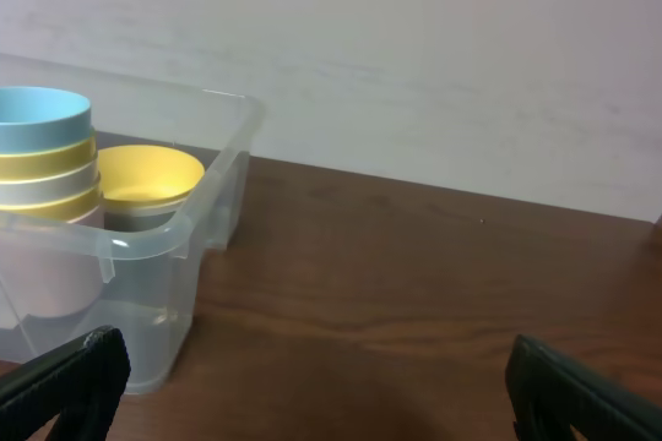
the light blue cup at (0, 134) lateral side vs the fingertips: Left.
camera-to-yellow cup at (30, 165) distance: 21.5 cm.
shift to point the gripper at the yellow cup at (30, 165): Left: 15.4 cm, up: 0.8 cm.
TCP to the light blue cup at (0, 134) along tool axis: 12.8 cm.
the light blue cup at (0, 134) vertical offset from gripper line, tool frame: Up: 2.7 cm.
